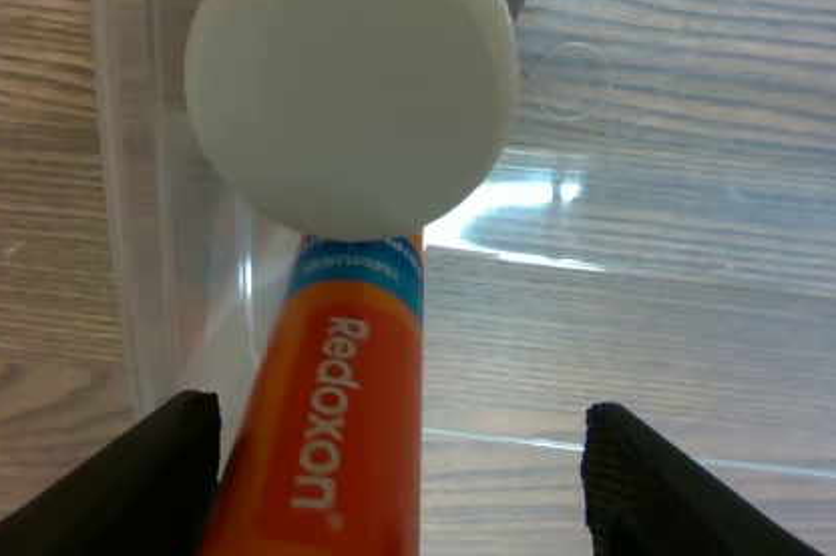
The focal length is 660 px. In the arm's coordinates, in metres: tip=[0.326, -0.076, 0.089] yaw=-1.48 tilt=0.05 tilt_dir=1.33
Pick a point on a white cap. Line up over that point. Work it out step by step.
White cap: at (352, 47)
Going straight down, the gripper lands at: (413, 167)
Gap right in the picture ≈ -0.003 m
Gap up in the picture ≈ 0.059 m
Picture right, in the arm's axes = (cos(yaw), sin(yaw)) = (cos(-1.48), sin(-1.48)) = (0.091, -0.996)
Picture up, in the arm's axes = (-sin(yaw), cos(yaw)) = (0.996, 0.091)
Move = gap right × picture right + gap up × picture up = -0.003 × (0.091, -0.996) + 0.059 × (0.996, 0.091) = (0.058, 0.008) m
Target = tip + move = (0.326, -0.076) + (0.058, 0.008) = (0.384, -0.068) m
Distance to move = √(0.058² + 0.008²) = 0.059 m
Lined up to begin with (within 0.02 m)? 0.059 ≥ 0.02, so no
